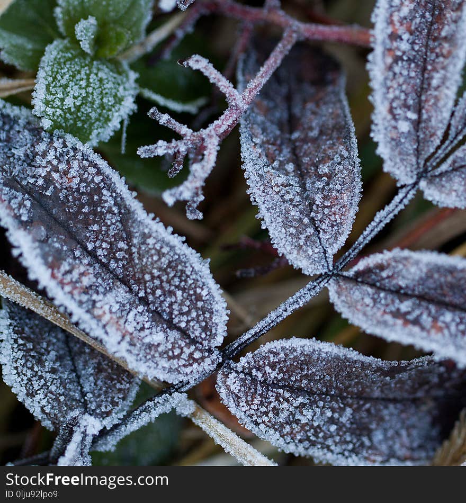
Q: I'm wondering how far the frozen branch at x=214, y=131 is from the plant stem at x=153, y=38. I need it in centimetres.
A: Straight line: 3.2 cm.
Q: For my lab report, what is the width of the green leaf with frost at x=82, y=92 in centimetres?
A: 1.6 cm wide.
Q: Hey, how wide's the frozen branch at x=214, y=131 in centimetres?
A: Around 1.2 cm, I'd say.
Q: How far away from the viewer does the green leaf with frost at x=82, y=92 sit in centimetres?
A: About 12.9 cm from the camera.
